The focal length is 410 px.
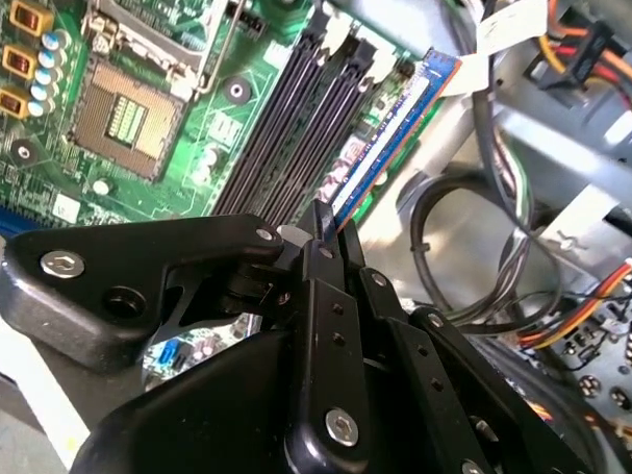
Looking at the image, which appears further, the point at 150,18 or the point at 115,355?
the point at 150,18

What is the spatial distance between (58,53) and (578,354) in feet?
0.989

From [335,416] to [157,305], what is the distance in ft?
0.117

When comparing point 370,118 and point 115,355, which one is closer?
point 115,355

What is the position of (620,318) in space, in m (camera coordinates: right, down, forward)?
(0.165, 0.044, 0.223)

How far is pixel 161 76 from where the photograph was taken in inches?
6.84

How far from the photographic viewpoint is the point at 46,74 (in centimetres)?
16.6

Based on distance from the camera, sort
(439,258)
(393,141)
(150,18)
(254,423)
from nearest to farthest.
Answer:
(254,423)
(393,141)
(150,18)
(439,258)

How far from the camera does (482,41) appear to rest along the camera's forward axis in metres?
0.141

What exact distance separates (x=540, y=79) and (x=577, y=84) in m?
0.015

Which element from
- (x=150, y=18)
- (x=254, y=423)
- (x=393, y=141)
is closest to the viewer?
(x=254, y=423)

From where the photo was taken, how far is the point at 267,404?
0.068 meters

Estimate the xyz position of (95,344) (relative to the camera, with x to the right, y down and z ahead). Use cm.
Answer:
(-3.4, 1.7, 6.3)

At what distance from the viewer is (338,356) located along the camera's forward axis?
77 mm

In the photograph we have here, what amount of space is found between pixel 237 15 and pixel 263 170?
65 millimetres

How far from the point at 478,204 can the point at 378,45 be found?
0.107 m

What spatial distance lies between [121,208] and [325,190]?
10.3 cm

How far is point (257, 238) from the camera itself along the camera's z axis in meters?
0.108

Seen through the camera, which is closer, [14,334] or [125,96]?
[14,334]

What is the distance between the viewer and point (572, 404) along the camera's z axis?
0.169m

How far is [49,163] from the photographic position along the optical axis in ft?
0.631

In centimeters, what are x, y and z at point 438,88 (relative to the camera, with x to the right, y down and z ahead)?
(3.8, -4.6, 12.7)

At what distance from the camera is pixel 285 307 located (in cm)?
10.3
